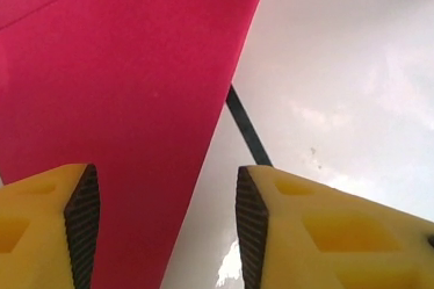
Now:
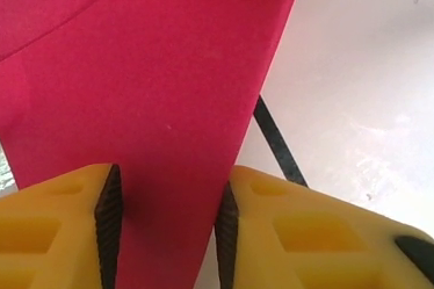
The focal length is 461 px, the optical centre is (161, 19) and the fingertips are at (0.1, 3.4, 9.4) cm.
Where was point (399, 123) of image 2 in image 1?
[345, 105]
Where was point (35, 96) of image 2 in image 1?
[15, 75]
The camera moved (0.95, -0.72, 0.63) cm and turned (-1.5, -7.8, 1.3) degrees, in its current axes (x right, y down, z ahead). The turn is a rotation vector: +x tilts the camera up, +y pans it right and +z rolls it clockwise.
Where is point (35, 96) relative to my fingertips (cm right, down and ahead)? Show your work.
Same point in image 1: (15, 75)
Lens distortion: small
Without the rotation = (15, 75) rotated by (1.5, 7.8, -1.3) degrees = (83, 64)
Parallax in x = 83 - 35 = 48 px
Pixels from centre = 83 - 161 = -78 px
Depth = (focal length * move right - pixels from centre * move ahead) / parallax = (461 * 0.95 - (-78) * 0.63) / 48 = (437.95 - (-49.14)) / 48 = 487.09 / 48 = 10.1 cm
Right of the camera = (x - centre x) * depth / focal length = (35 - 161) * 10.1 / 461 = -2.8 cm
Down from the camera = (y - centre y) * depth / focal length = (96 - 19) * 10.1 / 461 = 1.7 cm
From the fingertips = (right, down, depth) - fingertips = (-2.8, 1.7, 10.1) - (0.1, 3.4, 9.4) = (-2.9, -1.7, 0.7) cm
Between the fingers? maybe
